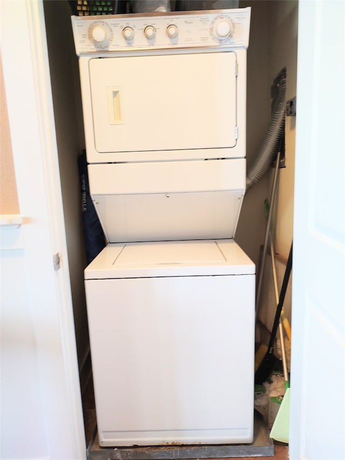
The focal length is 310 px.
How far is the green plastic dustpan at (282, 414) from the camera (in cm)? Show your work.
Endpoints: (287, 387), (286, 443)
Real size ~ 25.2 cm
Apparent size = sqrt((287 - 286)**2 + (443 - 387)**2) = 56 px
Distance from the camera = focal length * real size / apparent size = 310 * 25.2 / 56 = 139.5 cm
